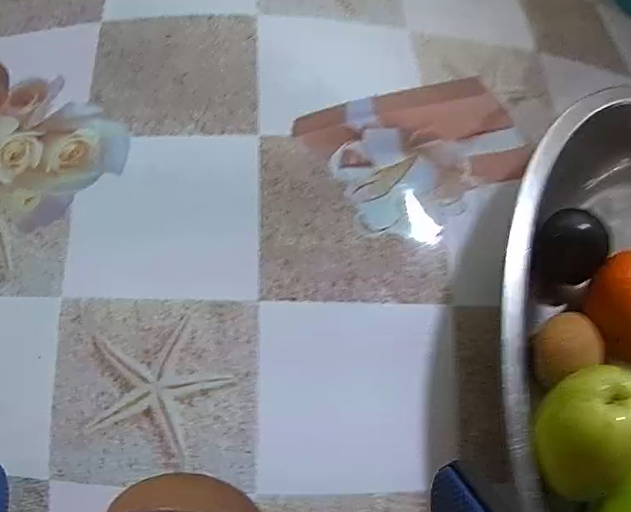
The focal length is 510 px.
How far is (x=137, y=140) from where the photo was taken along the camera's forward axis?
6.94 inches

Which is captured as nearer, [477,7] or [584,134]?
[584,134]

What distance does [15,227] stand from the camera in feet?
0.53

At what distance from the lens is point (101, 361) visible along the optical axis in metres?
0.15

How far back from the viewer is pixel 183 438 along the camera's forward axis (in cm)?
14.6

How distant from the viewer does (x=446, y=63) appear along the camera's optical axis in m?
0.21

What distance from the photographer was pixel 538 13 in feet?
0.76

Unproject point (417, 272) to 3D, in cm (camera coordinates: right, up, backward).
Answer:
(3.5, -0.5, -17.4)

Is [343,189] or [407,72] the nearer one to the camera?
[343,189]

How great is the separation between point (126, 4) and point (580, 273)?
0.693 feet

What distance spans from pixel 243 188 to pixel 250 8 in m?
0.09

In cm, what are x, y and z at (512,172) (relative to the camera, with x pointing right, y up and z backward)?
(8.0, 3.4, -19.4)

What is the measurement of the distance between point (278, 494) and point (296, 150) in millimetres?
117

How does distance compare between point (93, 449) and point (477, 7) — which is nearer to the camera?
point (93, 449)

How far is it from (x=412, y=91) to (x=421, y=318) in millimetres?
92

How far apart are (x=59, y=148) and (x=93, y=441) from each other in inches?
4.26

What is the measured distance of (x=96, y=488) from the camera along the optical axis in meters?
0.14

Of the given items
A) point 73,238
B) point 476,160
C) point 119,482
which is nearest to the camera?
point 119,482

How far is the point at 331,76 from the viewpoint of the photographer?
19.5 cm

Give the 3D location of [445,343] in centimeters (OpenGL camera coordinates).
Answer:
(4.4, -2.8, -16.8)

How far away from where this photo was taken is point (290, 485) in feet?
0.48

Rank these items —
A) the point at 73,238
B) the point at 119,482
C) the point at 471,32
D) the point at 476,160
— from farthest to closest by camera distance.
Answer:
the point at 471,32 → the point at 476,160 → the point at 73,238 → the point at 119,482

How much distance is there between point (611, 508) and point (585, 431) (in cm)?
4.3
